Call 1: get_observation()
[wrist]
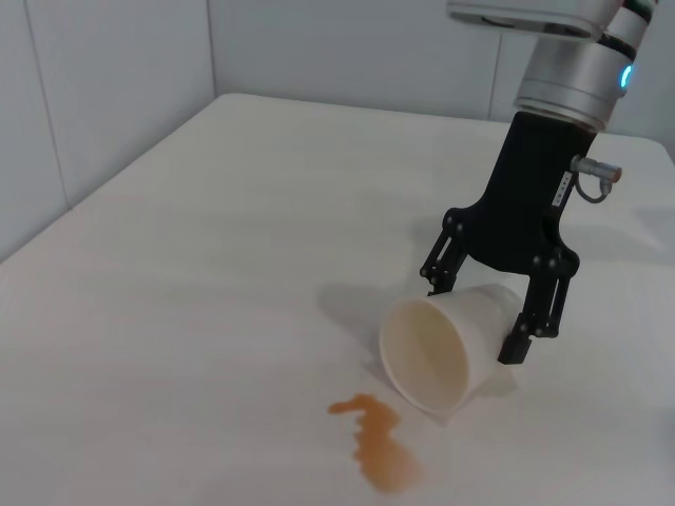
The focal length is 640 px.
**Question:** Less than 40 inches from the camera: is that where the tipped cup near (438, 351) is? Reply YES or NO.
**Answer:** YES

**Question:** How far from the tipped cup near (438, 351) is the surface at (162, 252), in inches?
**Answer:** 10.2 inches

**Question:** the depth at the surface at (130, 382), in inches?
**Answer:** 16.3 inches

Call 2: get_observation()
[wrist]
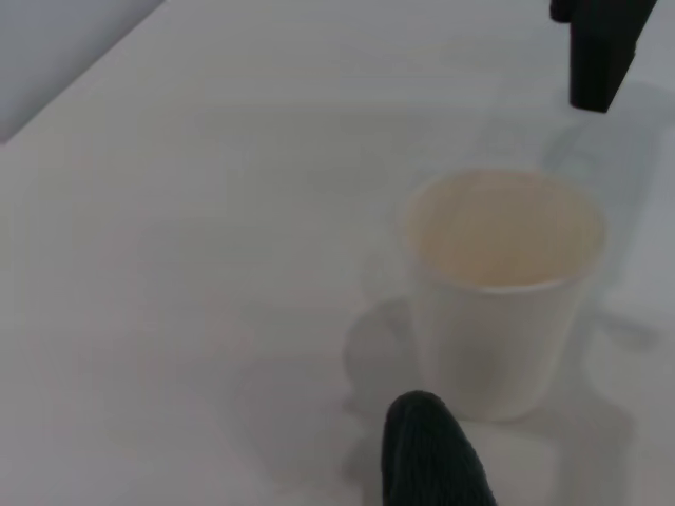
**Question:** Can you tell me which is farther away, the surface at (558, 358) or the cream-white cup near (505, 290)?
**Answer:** The surface at (558, 358)

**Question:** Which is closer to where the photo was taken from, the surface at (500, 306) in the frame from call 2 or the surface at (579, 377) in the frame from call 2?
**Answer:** The surface at (500, 306) in the frame from call 2

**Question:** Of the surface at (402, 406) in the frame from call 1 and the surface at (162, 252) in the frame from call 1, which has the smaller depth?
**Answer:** The surface at (402, 406) in the frame from call 1

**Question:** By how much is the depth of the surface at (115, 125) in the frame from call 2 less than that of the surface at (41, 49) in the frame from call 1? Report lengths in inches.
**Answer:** 3.1 inches

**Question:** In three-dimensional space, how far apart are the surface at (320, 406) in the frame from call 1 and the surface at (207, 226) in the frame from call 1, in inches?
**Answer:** 9.8 inches

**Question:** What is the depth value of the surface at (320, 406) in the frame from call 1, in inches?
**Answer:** 15.9 inches

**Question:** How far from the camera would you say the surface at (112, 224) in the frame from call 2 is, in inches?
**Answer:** 14.5 inches

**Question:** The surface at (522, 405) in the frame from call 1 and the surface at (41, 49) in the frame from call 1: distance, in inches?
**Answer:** 18.4 inches

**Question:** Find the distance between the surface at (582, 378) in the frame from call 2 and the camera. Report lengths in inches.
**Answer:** 10.6 inches

